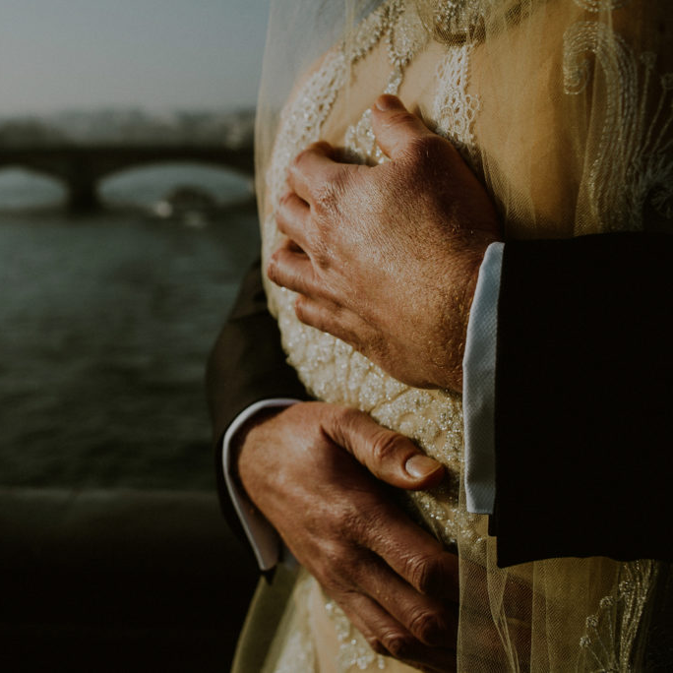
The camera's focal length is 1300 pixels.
From the viewpoint of this photo, point (413,204) is 54 cm away.
From the viewpoint of this photo, the white shirt cuff at (481,386) is 51 cm away.
From the viewpoint of this photo, point (672,18) is 48 cm away.
From the viewpoint of this photo, point (525,530) is 50 cm away.
From the viewpoint of this photo, point (297,17) is 67 cm away.
